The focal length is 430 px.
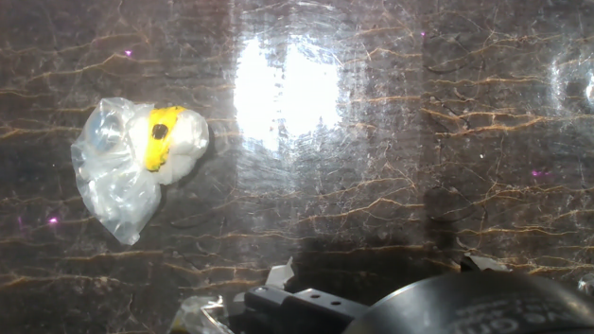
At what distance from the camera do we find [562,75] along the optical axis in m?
0.416

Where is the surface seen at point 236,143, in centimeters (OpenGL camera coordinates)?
(-5.9, 2.3, -42.4)

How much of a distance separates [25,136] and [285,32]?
10.88 inches

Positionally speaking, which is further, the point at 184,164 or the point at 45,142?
the point at 45,142

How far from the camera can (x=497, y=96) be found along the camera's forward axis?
0.418 meters

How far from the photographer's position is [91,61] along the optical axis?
0.424m

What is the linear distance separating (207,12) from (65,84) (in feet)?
0.512

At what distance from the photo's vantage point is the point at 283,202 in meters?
0.424

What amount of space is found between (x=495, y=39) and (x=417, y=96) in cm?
9.3

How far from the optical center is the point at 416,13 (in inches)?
16.47

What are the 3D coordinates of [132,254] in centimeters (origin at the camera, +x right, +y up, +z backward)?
(-16.3, -8.7, -42.9)

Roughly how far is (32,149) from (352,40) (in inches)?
13.10

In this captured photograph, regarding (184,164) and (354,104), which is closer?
(184,164)

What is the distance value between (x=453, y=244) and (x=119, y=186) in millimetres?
321

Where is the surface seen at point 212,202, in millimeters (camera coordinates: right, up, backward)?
(-84, -36, -426)

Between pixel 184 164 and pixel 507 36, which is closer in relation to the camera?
pixel 184 164

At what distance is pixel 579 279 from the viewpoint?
0.420 metres

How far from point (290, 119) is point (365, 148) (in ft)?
0.259

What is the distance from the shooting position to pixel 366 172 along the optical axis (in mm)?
421

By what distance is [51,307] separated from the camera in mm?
433

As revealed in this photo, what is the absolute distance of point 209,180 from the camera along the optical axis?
1.396ft
